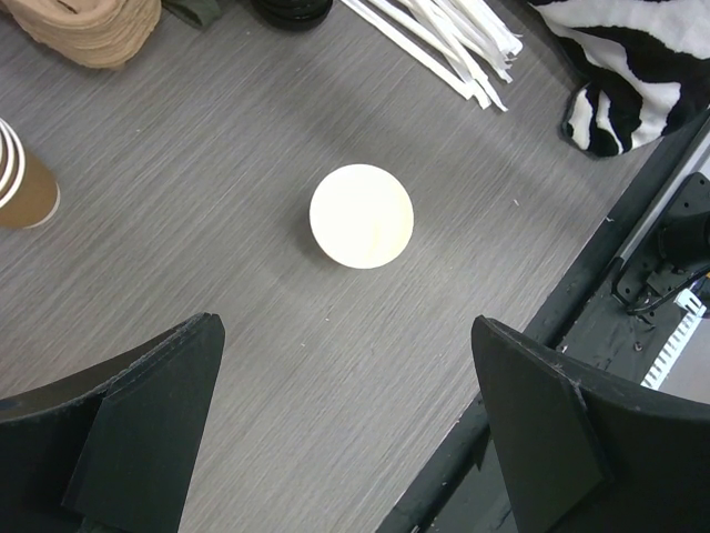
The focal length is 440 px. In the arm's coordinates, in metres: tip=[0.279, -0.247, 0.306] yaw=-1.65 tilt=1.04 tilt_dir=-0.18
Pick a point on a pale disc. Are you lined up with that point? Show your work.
Pale disc: pixel (361, 217)
Spot straight below the gripper: (301, 331)
Gap right in the picture ≈ 0.044 m
Gap up in the picture ≈ 0.094 m
Picture right, in the arm's axes = (cos(yaw), sin(yaw)) = (cos(-1.65), sin(-1.65)) = (-0.079, -0.997)
Picture up, in the arm's axes = (-sin(yaw), cos(yaw)) = (0.997, -0.079)
Move = gap right × picture right + gap up × picture up = 0.044 × (-0.079, -0.997) + 0.094 × (0.997, -0.079) = (0.090, -0.051) m
New position = tip + move = (0.279, -0.247) + (0.090, -0.051) = (0.369, -0.298) m
Distance to move = √(0.090² + (-0.051)²) = 0.103 m
Lined up (within 0.02 m)? 0.103 ≥ 0.02, so no
